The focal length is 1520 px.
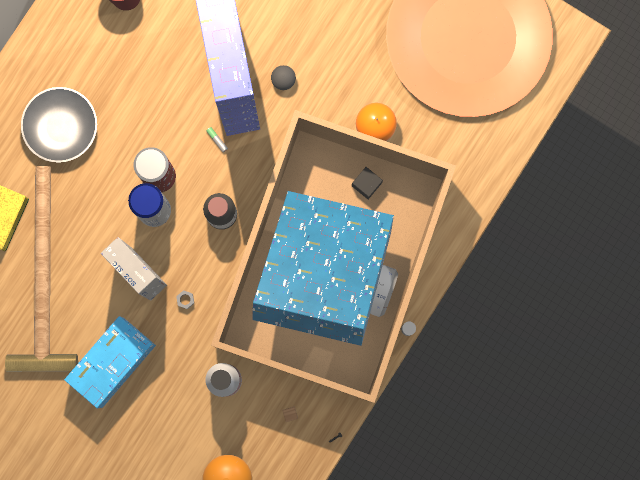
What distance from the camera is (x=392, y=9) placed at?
2442 millimetres

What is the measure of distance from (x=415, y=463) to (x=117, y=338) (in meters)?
1.10

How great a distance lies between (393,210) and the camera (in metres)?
2.43

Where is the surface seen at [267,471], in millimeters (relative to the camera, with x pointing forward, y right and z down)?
(2388, -82, 363)

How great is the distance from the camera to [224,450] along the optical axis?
2.39 m

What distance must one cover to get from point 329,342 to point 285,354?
7.2 cm

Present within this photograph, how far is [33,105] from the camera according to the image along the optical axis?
7.948ft

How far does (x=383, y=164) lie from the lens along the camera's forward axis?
7.983 ft

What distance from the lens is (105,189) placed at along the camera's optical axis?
7.973 feet

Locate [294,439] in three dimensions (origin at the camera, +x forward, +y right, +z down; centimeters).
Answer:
(239.3, -4.0, 31.3)

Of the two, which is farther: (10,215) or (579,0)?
(579,0)

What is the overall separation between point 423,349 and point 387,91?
38.02 inches

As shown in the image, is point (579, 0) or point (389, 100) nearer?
point (389, 100)

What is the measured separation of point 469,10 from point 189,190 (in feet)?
1.76

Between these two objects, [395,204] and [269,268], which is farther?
[395,204]

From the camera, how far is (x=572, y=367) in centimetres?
327.9

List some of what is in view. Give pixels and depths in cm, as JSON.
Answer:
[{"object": "can", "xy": [155, 168], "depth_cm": 229.9}]

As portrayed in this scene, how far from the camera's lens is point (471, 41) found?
245.2cm
